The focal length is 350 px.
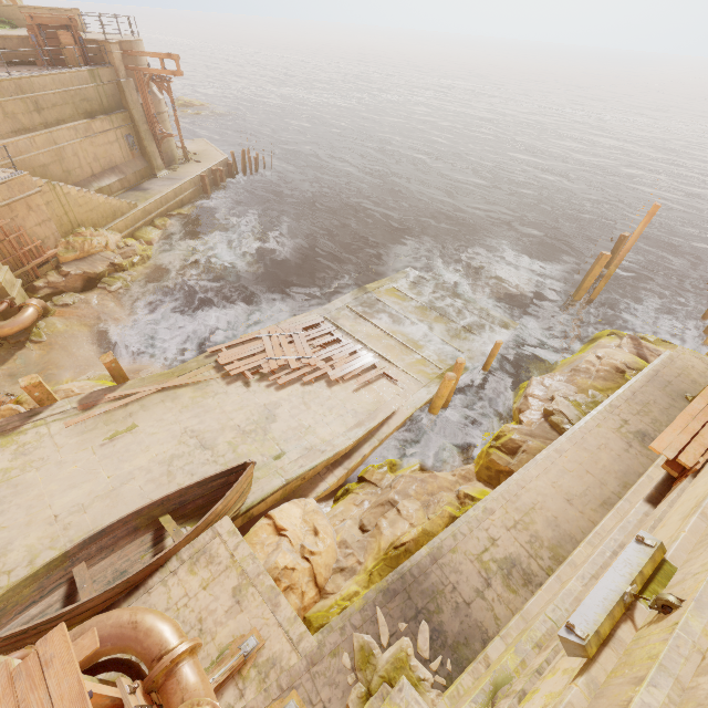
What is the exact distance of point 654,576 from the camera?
3.69 m

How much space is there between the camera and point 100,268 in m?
17.1

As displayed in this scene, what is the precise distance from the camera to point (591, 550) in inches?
271

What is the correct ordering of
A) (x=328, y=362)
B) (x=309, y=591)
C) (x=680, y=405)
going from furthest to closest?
(x=328, y=362) → (x=680, y=405) → (x=309, y=591)

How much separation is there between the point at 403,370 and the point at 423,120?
59.5m

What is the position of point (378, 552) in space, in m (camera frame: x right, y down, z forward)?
(0.55, 4.42, 7.89)

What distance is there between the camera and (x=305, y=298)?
19.1 m

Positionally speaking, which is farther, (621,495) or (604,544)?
(621,495)

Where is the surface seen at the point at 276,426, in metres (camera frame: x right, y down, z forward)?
(-2.38, 2.21, 10.80)

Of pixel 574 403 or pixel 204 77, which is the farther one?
pixel 204 77

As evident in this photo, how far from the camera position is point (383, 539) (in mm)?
8094

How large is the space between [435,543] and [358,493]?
3.06m

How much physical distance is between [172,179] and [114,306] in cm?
1263

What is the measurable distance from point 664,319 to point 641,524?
762 inches

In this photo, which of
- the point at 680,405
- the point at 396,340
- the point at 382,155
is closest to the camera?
the point at 680,405

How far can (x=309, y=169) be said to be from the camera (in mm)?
35469

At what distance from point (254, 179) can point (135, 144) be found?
1037 cm

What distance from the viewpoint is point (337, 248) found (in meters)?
23.7

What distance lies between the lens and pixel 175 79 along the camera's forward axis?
239 ft

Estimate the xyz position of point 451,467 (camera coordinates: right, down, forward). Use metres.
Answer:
(3.16, 3.66, 11.41)

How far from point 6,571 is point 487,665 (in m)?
8.86

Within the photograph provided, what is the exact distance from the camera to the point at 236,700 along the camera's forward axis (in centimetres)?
521

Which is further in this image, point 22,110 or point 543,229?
point 543,229
